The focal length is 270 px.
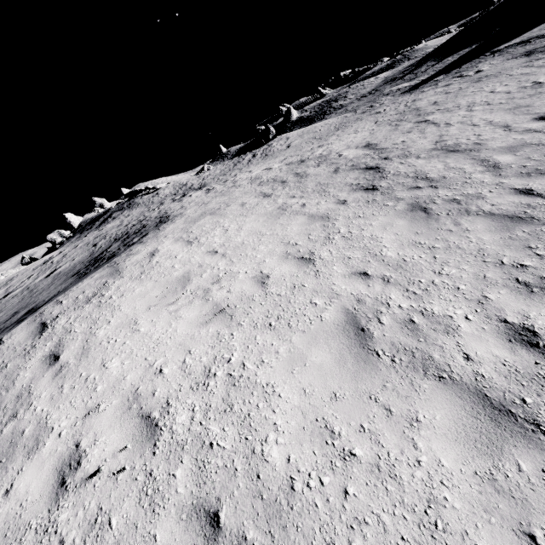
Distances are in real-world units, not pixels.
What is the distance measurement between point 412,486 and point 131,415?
3.48m

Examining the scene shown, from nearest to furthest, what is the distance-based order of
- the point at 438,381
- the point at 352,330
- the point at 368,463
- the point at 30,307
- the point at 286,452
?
1. the point at 368,463
2. the point at 286,452
3. the point at 438,381
4. the point at 352,330
5. the point at 30,307

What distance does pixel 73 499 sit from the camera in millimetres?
3119

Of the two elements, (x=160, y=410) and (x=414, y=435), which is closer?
(x=414, y=435)

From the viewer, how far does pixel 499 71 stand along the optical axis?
15.6 meters

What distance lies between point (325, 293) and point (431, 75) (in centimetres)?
3156

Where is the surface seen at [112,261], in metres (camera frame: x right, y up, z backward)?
(-5.18, 0.37, -8.84)

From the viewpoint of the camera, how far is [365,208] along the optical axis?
749cm

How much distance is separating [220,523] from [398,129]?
1658 cm

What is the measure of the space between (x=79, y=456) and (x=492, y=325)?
567 cm

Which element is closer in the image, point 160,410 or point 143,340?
point 160,410

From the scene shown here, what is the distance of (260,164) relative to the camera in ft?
79.3

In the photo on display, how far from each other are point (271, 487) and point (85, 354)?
4.10 meters

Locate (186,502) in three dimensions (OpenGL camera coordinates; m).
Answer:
(-0.90, -2.39, -2.83)

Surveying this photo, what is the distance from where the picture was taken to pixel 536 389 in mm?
2924

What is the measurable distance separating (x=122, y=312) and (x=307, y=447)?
15.6 feet

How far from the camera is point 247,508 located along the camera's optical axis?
266 centimetres

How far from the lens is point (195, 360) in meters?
4.36

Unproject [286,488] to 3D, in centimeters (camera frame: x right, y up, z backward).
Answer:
(14, -215, -271)

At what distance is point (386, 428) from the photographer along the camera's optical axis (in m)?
2.94

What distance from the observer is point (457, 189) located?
6.78 metres

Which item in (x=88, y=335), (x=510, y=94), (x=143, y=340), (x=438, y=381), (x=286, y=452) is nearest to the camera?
(x=286, y=452)
